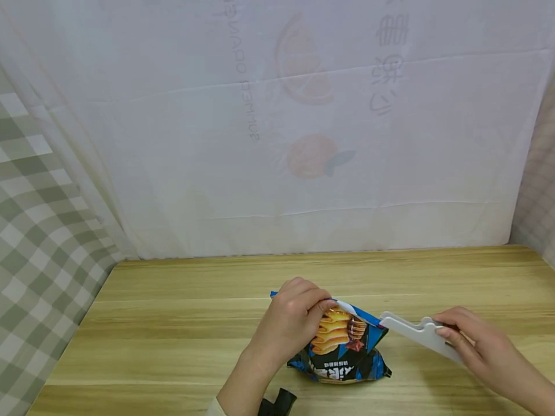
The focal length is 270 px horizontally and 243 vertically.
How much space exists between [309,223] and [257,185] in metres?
0.159

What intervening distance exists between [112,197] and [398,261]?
25.40 inches

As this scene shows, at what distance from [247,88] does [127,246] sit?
510mm

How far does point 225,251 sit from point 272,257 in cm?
12.0

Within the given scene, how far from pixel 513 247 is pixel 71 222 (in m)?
0.979

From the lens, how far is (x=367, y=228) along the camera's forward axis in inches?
24.38

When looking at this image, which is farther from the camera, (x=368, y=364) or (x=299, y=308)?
(x=368, y=364)

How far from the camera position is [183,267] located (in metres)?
0.668

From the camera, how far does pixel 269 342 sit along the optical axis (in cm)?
33.9

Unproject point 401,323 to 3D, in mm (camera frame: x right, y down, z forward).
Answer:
(179, 185, 395)

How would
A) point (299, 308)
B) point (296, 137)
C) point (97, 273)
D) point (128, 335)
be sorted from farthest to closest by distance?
point (97, 273) → point (128, 335) → point (296, 137) → point (299, 308)

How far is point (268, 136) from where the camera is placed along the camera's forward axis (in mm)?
471

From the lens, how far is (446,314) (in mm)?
390

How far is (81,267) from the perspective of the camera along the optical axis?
59.0 centimetres

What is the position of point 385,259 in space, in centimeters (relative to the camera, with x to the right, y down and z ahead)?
(25.2, 13.3, 63.4)

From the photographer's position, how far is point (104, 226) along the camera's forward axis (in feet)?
1.971

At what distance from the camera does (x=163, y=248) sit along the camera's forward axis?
67.2cm

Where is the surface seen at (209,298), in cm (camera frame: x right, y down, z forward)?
(-15.1, 22.2, 59.7)

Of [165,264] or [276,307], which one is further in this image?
[165,264]

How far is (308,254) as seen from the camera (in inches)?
26.39

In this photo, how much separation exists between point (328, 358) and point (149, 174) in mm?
464

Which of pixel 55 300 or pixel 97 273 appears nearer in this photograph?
pixel 55 300

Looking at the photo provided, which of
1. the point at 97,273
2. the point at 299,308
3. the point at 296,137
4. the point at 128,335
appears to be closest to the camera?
the point at 299,308
